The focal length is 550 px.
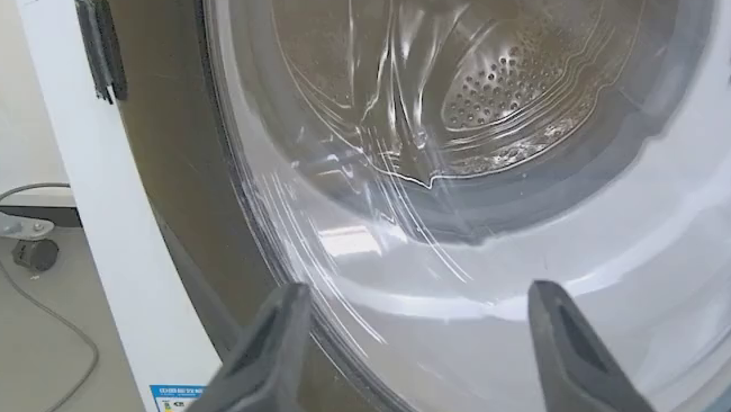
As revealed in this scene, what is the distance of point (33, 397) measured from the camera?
0.74 metres

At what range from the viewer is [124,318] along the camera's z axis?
515mm

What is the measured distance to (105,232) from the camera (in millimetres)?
470

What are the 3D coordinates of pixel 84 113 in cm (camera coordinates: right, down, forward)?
(-19.9, -6.5, 41.9)

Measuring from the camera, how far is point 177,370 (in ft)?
1.78

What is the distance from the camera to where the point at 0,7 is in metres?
0.91

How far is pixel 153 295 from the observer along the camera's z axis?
499 millimetres

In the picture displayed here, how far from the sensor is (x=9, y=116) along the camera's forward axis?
1.00 metres

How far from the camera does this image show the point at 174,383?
55.2 cm

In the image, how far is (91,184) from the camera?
1.469 ft
